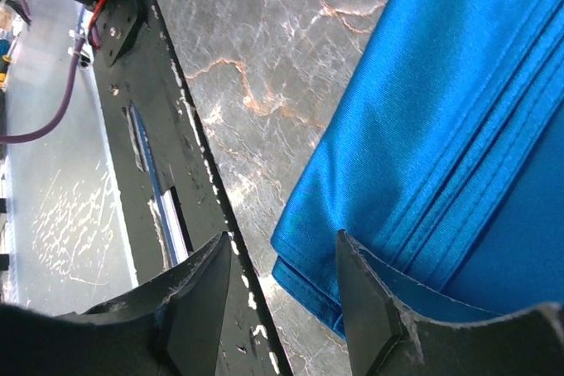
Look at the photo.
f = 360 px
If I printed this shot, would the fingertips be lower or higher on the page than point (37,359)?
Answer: Higher.
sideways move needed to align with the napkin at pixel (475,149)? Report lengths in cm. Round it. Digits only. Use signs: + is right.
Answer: 7
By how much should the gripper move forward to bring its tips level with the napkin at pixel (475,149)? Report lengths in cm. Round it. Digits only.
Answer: 1
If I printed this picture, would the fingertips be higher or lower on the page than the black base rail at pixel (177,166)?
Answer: Lower.
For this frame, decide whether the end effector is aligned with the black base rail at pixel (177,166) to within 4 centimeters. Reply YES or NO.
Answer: NO.
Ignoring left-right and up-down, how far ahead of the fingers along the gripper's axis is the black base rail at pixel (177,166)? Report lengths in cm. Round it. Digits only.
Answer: 10
